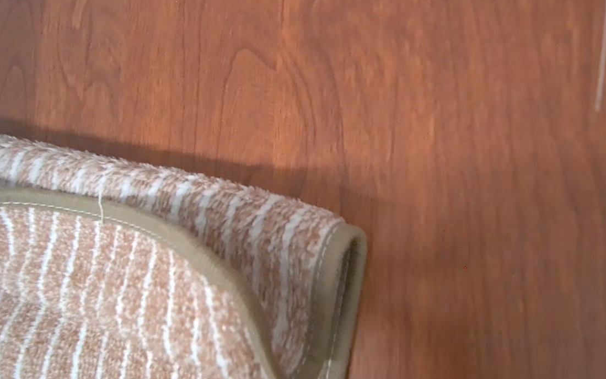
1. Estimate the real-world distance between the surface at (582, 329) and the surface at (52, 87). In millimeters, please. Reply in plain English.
269 mm or so.
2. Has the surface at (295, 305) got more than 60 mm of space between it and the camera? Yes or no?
yes
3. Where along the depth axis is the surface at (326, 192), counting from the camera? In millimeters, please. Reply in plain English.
150 mm from the camera.
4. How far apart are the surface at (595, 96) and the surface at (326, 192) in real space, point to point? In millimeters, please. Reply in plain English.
Around 98 mm.
